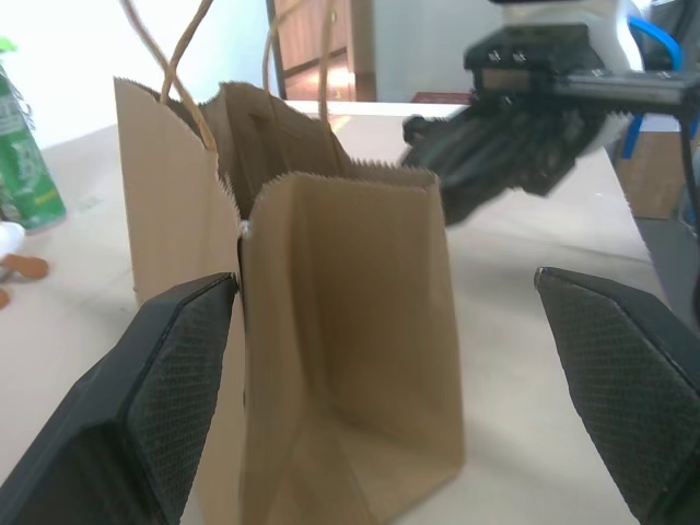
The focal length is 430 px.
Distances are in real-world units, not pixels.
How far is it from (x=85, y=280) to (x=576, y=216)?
16.34 inches

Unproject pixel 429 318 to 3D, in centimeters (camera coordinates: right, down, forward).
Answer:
(2.8, 2.0, 15.0)

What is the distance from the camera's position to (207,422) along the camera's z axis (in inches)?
3.15

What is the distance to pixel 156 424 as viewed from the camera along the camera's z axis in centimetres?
6.2

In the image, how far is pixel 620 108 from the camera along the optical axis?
0.160 m

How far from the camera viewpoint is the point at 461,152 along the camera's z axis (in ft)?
0.513

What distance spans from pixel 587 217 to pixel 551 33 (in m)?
0.254

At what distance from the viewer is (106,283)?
0.336m

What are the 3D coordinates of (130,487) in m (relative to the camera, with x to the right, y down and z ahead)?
(-0.030, 0.031, 0.059)

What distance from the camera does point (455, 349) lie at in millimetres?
158

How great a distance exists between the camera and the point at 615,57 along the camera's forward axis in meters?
0.168

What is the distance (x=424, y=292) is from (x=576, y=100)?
0.096 metres

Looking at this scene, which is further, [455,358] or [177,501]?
[455,358]

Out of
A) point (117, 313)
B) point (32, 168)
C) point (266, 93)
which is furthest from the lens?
point (32, 168)

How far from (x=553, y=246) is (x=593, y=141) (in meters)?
0.179

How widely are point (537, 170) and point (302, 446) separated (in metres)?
0.154

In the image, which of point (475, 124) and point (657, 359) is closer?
point (657, 359)

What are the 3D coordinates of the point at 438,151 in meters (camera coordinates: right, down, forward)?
(0.032, -0.040, 0.157)

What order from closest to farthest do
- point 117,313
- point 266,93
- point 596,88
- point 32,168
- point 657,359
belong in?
1. point 657,359
2. point 596,88
3. point 266,93
4. point 117,313
5. point 32,168

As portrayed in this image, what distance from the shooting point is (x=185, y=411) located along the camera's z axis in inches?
2.78

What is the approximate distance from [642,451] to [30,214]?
1.630 ft

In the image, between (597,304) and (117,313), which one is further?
(117,313)

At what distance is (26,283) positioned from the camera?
1.132ft
